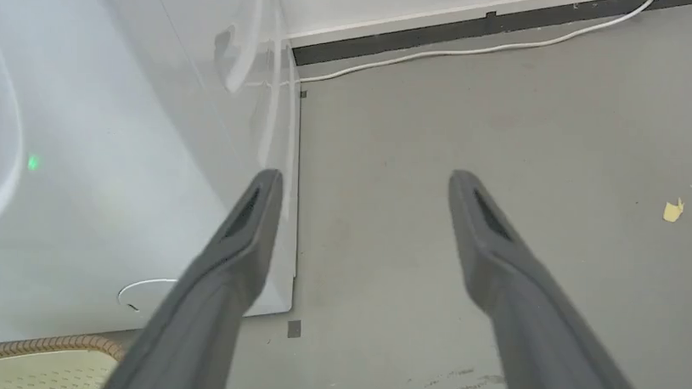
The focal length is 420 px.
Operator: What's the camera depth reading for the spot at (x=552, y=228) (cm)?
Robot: 54.7
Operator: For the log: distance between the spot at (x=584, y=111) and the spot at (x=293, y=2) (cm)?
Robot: 53.9
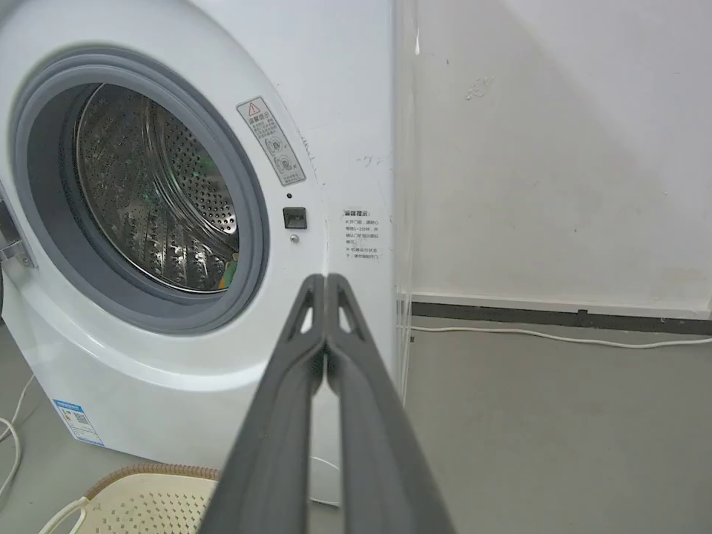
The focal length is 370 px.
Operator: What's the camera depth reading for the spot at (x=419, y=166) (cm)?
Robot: 80.8
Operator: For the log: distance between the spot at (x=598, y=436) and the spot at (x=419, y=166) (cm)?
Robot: 60.9
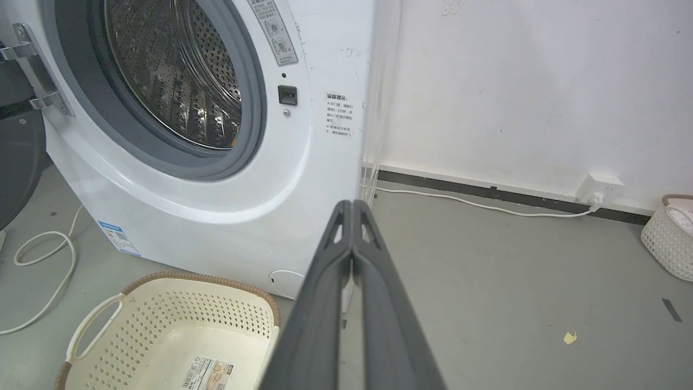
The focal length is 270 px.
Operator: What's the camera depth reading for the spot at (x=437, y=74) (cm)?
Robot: 72.7
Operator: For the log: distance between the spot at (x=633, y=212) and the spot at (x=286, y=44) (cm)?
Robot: 116.9
